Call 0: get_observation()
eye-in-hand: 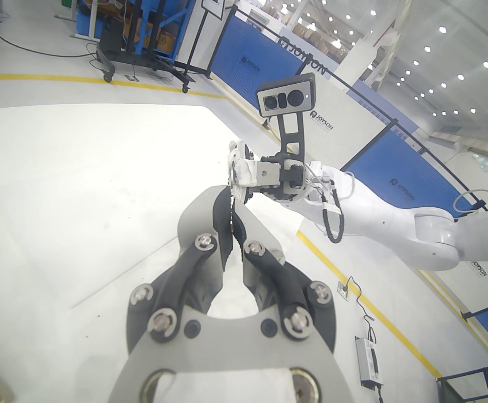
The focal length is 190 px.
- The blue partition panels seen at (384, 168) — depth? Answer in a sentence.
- From the look of it, the blue partition panels seen at (384, 168) are 2.58 meters from the camera.
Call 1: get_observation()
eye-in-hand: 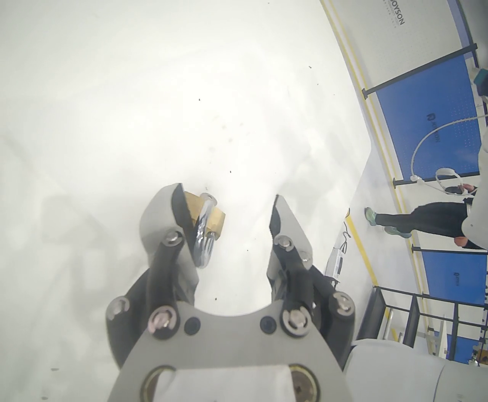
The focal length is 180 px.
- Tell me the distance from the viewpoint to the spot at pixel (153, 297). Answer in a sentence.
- Relative to the camera, the spot at pixel (153, 297) sits at a depth of 0.07 meters.
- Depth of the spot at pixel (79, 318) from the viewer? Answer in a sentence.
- From the viewpoint of this photo, the spot at pixel (79, 318) is 0.13 meters away.
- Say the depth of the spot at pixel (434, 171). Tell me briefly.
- The spot at pixel (434, 171) sits 2.42 meters from the camera.
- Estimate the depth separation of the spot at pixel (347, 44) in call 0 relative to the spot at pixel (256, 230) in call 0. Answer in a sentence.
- The extra depth of the spot at pixel (347, 44) in call 0 over the spot at pixel (256, 230) in call 0 is 4.01 meters.
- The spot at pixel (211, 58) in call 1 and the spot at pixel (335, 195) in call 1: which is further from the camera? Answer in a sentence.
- Of the spot at pixel (211, 58) in call 1 and the spot at pixel (335, 195) in call 1, the one farther from the camera is the spot at pixel (335, 195) in call 1.
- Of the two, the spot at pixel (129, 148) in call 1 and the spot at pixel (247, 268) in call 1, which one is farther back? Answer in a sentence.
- Of the spot at pixel (129, 148) in call 1 and the spot at pixel (247, 268) in call 1, the camera is farther from the spot at pixel (247, 268) in call 1.
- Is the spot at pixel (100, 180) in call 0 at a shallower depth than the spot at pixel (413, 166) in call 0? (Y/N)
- Y
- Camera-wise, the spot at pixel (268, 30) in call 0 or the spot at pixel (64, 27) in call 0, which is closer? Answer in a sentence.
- Of the spot at pixel (64, 27) in call 0 and the spot at pixel (268, 30) in call 0, the one nearer the lens is the spot at pixel (64, 27) in call 0.
